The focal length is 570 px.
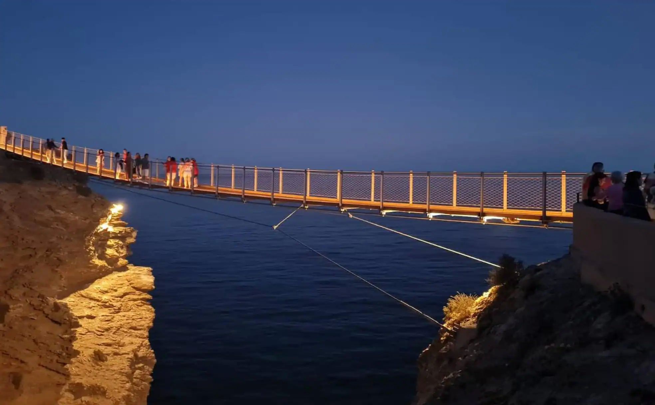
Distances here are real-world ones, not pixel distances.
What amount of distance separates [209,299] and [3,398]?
13177 mm

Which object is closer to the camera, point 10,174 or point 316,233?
point 10,174

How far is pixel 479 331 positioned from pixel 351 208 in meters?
6.60

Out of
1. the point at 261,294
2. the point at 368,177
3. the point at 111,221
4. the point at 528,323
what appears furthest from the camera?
the point at 111,221

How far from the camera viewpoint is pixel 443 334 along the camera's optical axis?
15891 millimetres

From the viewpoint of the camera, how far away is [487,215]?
15.2 metres

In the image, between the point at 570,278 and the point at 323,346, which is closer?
the point at 570,278

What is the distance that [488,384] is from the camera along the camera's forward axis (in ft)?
27.1

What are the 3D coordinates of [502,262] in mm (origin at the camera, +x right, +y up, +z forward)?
(4799, -1654, 15516)

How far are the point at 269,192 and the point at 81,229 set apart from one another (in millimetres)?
14836

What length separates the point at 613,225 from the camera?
8.43 m

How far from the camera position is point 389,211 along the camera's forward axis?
17.2 m

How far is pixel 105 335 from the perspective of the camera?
1833cm

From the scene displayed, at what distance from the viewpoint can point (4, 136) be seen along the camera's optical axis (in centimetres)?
4147

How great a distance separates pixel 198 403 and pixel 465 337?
6994 millimetres

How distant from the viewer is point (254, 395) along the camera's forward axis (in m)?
15.1

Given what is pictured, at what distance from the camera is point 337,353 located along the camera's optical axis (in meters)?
18.2

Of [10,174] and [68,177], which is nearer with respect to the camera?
[10,174]

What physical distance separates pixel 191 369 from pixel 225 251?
81.0 feet

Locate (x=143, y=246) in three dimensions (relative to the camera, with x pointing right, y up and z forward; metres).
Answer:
(-14.03, -3.40, 43.31)

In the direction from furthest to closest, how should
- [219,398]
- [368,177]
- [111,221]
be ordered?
[111,221] > [368,177] > [219,398]

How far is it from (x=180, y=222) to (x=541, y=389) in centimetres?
6160

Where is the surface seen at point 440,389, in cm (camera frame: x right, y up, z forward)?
(189, -312, 948)
